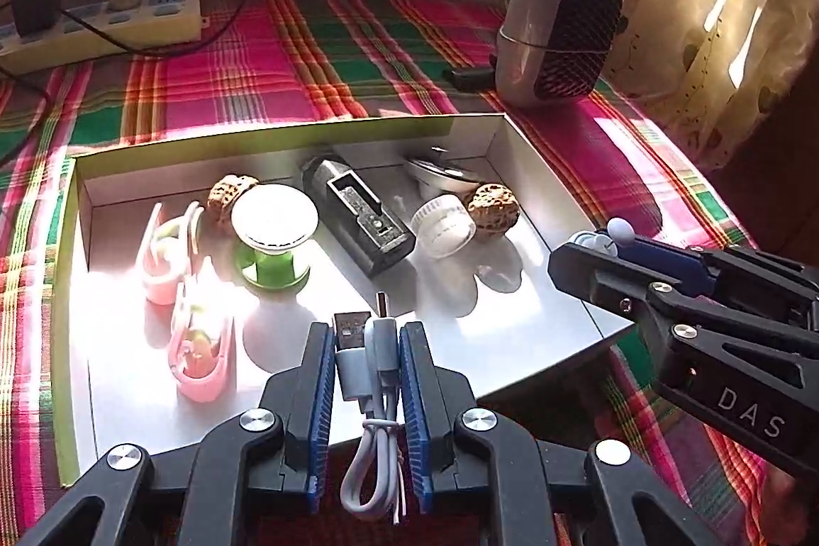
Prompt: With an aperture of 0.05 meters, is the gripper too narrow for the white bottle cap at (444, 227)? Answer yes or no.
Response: no

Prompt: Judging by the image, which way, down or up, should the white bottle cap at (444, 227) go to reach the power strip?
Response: up

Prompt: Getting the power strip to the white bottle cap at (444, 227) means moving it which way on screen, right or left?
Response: right

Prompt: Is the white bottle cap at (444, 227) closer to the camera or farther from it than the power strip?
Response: closer

